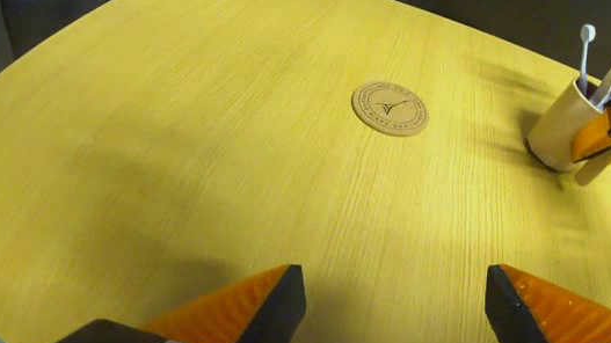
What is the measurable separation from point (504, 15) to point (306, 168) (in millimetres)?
485

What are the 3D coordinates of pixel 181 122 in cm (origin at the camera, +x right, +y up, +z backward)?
(-12.1, 4.8, -34.2)

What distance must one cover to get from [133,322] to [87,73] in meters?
0.298

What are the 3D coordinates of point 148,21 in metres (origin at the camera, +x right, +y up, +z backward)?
(-0.227, 0.213, -0.439)

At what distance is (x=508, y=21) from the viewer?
0.522m

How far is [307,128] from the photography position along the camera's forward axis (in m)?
0.365

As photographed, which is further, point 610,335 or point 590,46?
point 590,46

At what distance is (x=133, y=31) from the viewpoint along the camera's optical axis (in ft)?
1.376

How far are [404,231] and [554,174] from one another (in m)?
0.225

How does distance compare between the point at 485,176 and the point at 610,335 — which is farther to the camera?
the point at 485,176

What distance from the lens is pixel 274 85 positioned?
39.8 cm

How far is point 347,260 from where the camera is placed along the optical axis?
0.280 m

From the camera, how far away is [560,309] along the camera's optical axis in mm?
100

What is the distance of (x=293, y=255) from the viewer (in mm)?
277

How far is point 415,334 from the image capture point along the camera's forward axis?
244 millimetres

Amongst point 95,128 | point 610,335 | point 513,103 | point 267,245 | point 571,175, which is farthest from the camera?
point 513,103

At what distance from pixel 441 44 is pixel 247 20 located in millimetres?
301
